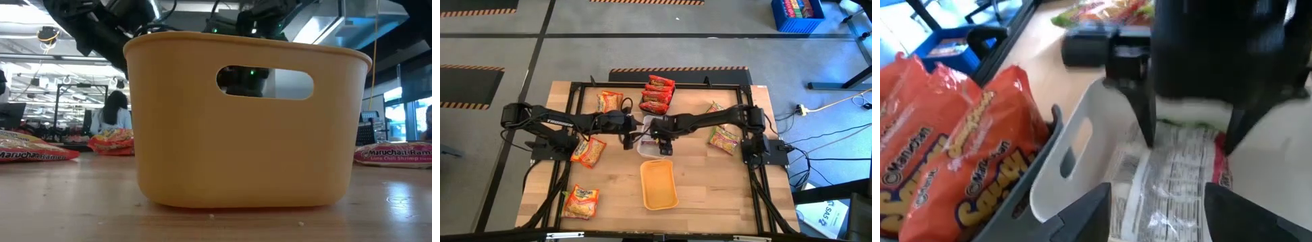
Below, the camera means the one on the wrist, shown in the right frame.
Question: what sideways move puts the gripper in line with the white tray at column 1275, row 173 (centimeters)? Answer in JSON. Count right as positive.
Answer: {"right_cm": 11.5}

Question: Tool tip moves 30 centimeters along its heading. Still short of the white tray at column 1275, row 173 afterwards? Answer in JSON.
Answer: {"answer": false}

